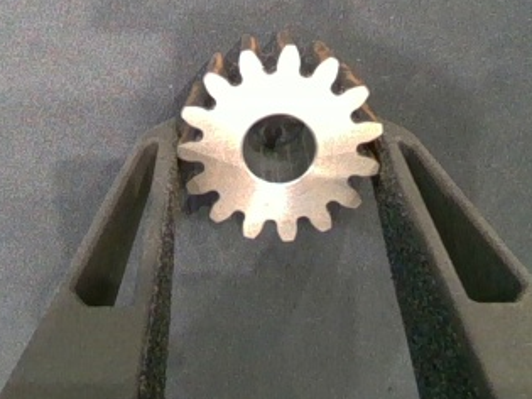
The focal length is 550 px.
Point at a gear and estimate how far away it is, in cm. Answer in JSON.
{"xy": [276, 153], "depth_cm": 12.1}
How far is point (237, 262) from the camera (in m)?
0.147
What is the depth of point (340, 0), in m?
0.122
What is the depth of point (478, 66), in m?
0.125
